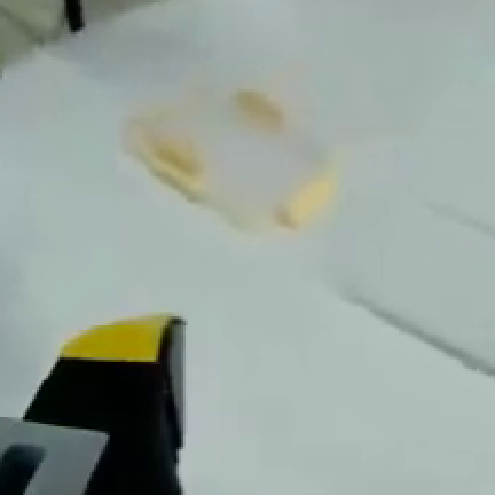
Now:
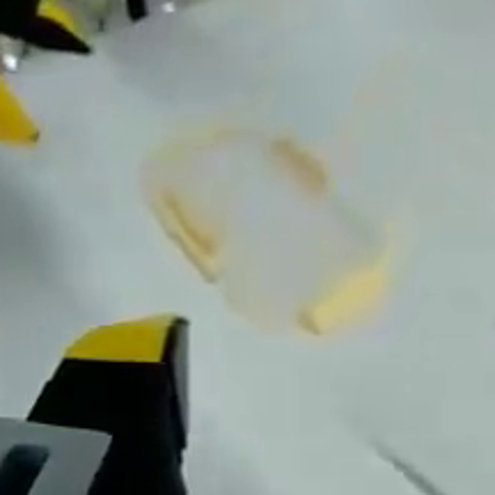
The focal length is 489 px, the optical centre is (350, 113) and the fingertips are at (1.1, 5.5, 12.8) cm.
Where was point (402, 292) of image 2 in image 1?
[355, 192]
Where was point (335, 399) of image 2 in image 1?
[312, 273]
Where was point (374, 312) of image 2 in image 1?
[336, 208]
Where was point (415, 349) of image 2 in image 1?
[374, 230]
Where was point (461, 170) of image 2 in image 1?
[391, 107]
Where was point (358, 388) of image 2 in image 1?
[333, 261]
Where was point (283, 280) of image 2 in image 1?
[257, 193]
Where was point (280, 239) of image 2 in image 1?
[249, 166]
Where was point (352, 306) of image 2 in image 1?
[318, 205]
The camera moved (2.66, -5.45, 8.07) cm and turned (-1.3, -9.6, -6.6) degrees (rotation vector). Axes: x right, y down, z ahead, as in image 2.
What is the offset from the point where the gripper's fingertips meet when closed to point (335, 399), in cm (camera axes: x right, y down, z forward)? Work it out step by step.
Same point in image 1: (312, 273)
Lens distortion: too large to triangulate
Depth by eye: about 22.2 cm
Right of the camera: about -0.8 cm
Down from the camera: about 14.9 cm
From the fingertips = (right, down, depth) - fingertips = (-0.8, 14.9, 22.2) - (1.1, 5.5, 12.8) = (-1.9, 9.4, 9.4) cm
Would the fingertips close on that exact spot? no
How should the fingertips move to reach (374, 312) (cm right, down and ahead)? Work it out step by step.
Same point in image 1: (336, 208)
Lens distortion: too large to triangulate
Depth by eye: about 27.0 cm
Right of the camera: about 1.4 cm
Down from the camera: about 11.8 cm
From the fingertips = (right, down, depth) - fingertips = (1.4, 11.8, 27.0) - (1.1, 5.5, 12.8) = (0.3, 6.3, 14.2) cm
Would the fingertips close on that exact spot? no
